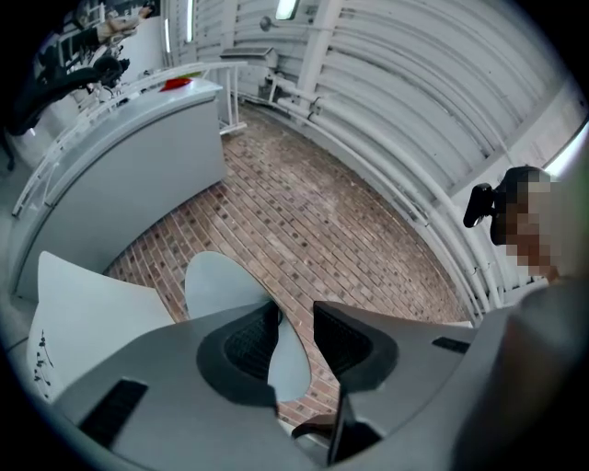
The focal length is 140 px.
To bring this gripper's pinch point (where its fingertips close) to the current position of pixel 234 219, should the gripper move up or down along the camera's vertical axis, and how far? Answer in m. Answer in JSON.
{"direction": "up", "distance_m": 0.142}

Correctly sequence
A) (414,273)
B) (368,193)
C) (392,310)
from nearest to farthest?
(392,310)
(414,273)
(368,193)

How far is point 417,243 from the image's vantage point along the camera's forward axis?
1109mm

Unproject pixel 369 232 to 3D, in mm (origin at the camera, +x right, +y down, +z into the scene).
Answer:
(573, -12, 1000)

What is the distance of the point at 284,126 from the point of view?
141.5 centimetres

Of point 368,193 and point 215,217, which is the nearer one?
point 215,217

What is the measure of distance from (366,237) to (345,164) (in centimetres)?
84.0

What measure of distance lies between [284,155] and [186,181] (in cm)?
85.5

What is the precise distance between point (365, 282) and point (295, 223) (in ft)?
1.976

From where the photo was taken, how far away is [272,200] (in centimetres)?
92.2

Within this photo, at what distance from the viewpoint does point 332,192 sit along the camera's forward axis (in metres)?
1.083

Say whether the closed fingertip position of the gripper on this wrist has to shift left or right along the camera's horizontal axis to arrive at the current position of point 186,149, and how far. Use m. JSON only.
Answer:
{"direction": "left", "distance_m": 0.515}

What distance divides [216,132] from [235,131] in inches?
35.67

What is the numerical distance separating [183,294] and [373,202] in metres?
1.545

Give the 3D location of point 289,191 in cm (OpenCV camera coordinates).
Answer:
(-4.4, -30.7, 98.6)

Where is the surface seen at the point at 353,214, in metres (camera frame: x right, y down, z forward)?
(0.457, -0.150, 1.035)

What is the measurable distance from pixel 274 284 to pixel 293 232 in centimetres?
33.2

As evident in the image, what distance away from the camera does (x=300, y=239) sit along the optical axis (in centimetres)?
84.7

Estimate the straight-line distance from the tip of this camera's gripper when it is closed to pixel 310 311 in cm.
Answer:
68.4

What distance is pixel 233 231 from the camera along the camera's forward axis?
0.774 metres

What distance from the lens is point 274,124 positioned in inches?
54.73

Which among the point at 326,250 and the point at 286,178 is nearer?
the point at 326,250

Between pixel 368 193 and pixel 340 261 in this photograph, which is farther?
pixel 368 193

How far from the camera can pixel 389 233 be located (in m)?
1.056

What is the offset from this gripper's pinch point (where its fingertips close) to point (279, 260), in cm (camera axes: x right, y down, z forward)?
(-9.8, 9.8, 65.4)

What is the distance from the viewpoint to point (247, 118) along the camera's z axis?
53.51 inches

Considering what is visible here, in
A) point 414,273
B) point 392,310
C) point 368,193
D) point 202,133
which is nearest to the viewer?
point 202,133
